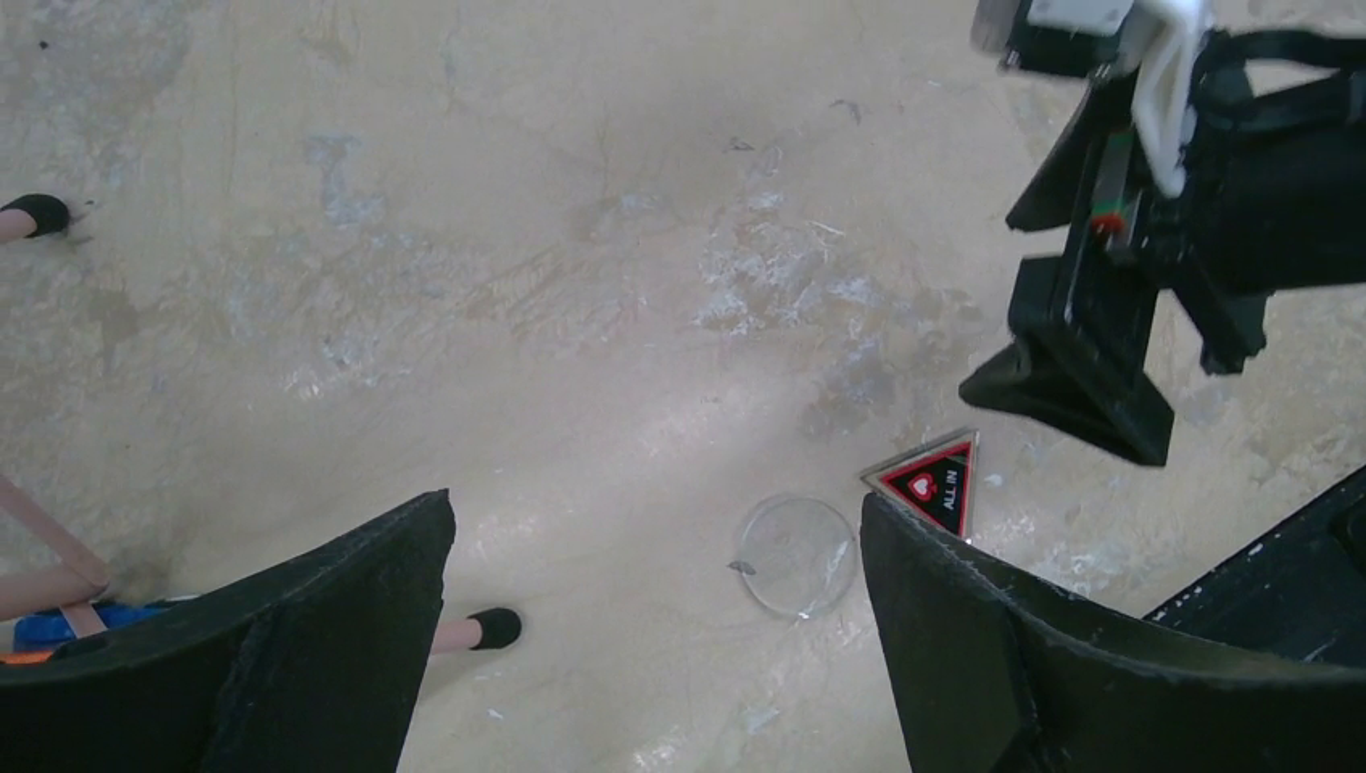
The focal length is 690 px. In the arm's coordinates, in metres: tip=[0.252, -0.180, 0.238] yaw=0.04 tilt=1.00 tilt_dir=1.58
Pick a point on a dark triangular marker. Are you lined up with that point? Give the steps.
Dark triangular marker: at (922, 479)
Where the gripper would land if it went straight down: (653, 505)
Gap right in the picture ≈ 0.147 m
Gap up in the picture ≈ 0.015 m
Picture right, in the arm's axes = (cos(yaw), sin(yaw)) = (cos(0.04), sin(0.04)) = (0.999, 0.040)
Picture up, in the arm's axes = (-sin(yaw), cos(yaw)) = (-0.040, 0.999)
Move = gap right × picture right + gap up × picture up = 0.147 × (0.999, 0.040) + 0.015 × (-0.040, 0.999) = (0.146, 0.021) m
Goal = tip + move = (0.252, -0.180) + (0.146, 0.021) = (0.398, -0.159) m
Distance to move = √(0.146² + 0.021²) = 0.148 m
Lined up (within 0.02 m)? 0.148 ≥ 0.02, so no
